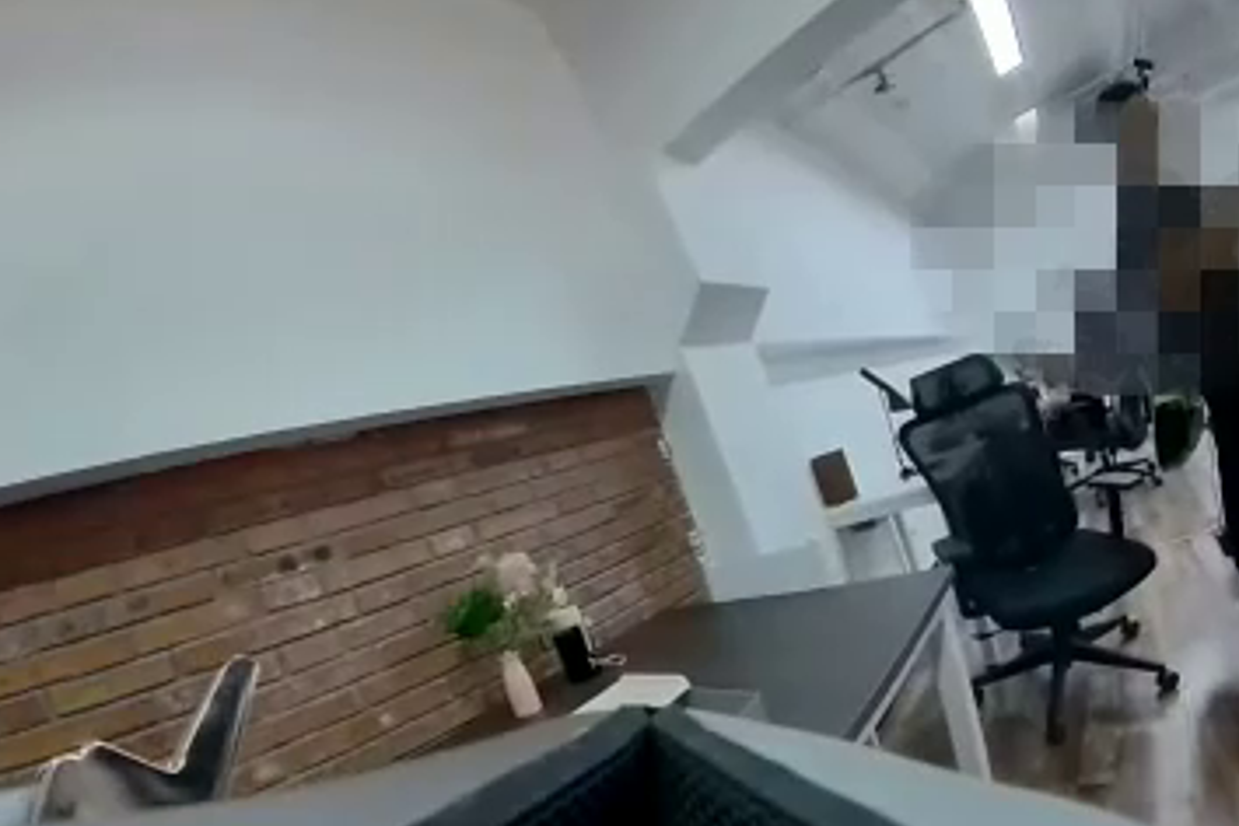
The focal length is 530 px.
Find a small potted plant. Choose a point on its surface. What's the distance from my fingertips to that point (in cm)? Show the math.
Where the fingertips would meet: pixel (615, 697), depth ≈ 10.7 cm
Small potted plant: pixel (498, 610), depth ≈ 101.0 cm
Forward = object depth - fingertip depth = 101.0 - 10.7 = 90.3 cm
Right of the fingertips ≈ -29.3 cm
Down from the fingertips ≈ 27.1 cm
Straight-line distance = √(forward² + right² + down²) = √(90.3² + (-29.3)² + 27.1²) = 98.7 cm
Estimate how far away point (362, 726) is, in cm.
90.2
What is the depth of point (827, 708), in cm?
63.3
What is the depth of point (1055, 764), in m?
1.12
